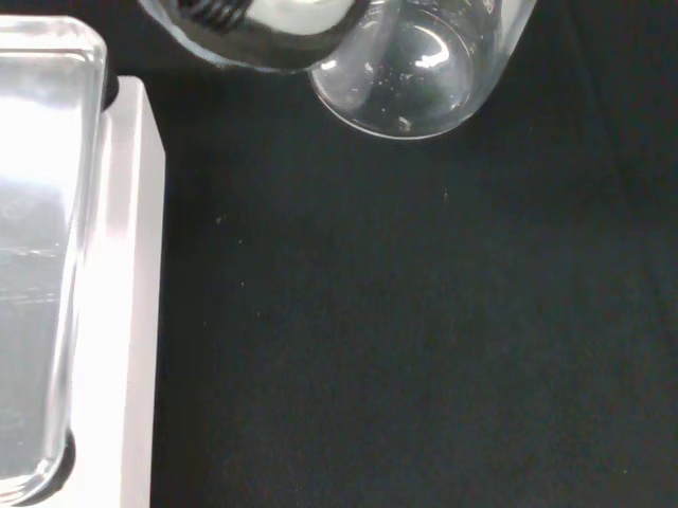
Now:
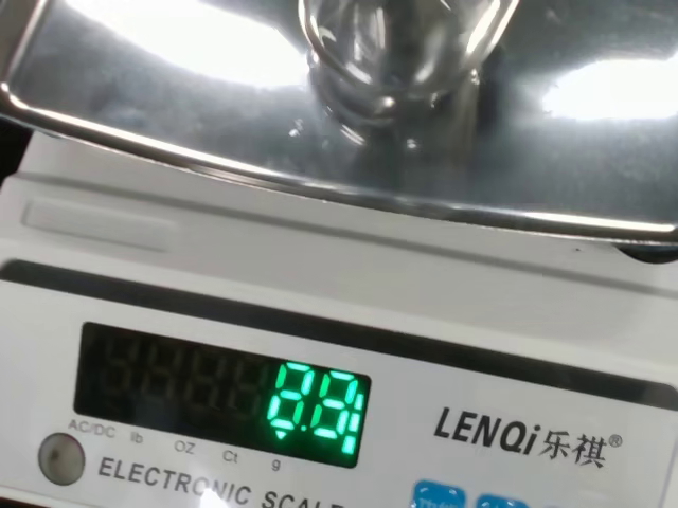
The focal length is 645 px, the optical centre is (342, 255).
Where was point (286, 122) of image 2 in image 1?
out of view
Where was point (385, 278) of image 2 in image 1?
out of view
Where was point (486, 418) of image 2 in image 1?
out of view
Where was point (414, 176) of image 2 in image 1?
out of view
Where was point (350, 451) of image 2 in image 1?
out of view
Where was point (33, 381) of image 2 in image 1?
out of view
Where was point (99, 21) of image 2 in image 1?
out of view
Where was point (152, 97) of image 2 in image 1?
out of view
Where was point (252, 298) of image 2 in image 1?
out of view
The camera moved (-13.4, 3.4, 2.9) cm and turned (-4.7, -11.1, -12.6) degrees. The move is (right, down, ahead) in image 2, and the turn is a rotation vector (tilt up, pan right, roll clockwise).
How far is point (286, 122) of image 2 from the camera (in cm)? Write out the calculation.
Match in image 1: out of view, so can't triangulate
Depth by eye ≈ 16.4 cm
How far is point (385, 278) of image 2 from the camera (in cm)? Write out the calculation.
Match in image 1: out of view, so can't triangulate
Depth by eye ≈ 17.0 cm
